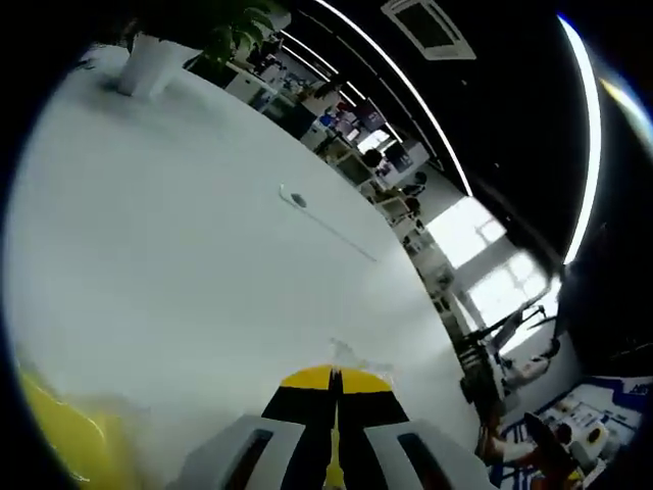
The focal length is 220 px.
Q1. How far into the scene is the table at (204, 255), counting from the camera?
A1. around 6.7 inches

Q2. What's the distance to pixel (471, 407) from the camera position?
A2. around 19.5 inches

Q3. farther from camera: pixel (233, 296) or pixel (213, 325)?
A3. pixel (233, 296)

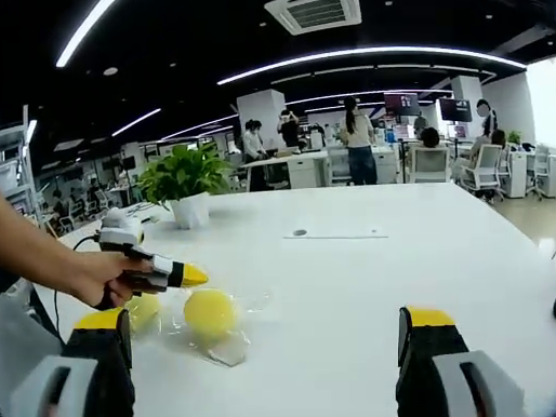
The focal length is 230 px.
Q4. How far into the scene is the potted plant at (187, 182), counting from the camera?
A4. around 31.0 inches

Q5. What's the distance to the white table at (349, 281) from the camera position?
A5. around 15.7 inches

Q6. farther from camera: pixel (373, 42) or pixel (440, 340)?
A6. pixel (373, 42)

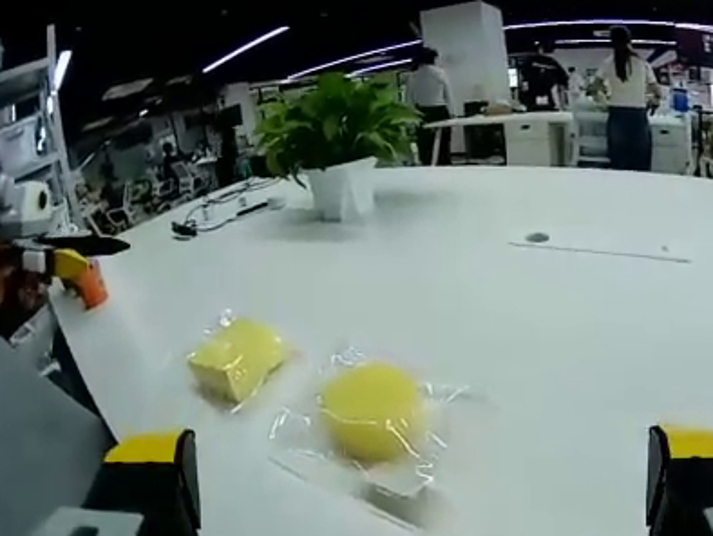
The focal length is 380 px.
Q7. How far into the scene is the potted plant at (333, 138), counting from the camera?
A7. around 30.1 inches

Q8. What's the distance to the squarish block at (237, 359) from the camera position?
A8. around 14.3 inches

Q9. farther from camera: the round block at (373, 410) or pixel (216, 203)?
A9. pixel (216, 203)

